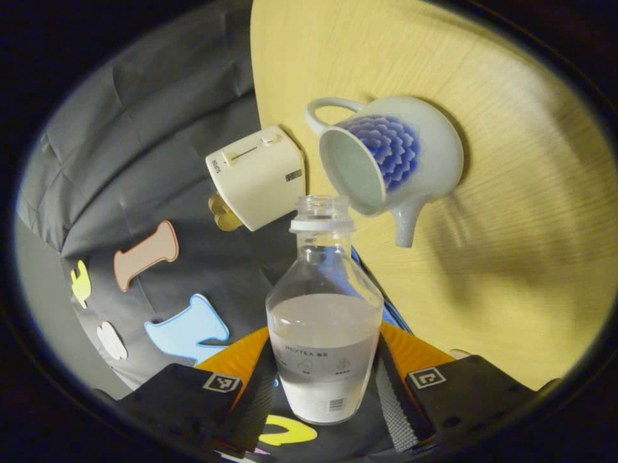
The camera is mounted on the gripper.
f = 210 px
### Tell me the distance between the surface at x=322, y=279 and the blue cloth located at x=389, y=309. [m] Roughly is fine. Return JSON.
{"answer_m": 0.36}

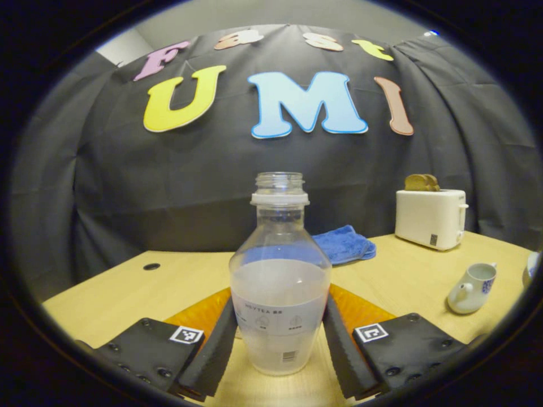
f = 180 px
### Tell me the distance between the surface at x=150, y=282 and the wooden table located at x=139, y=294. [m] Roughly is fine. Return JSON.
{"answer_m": 0.07}

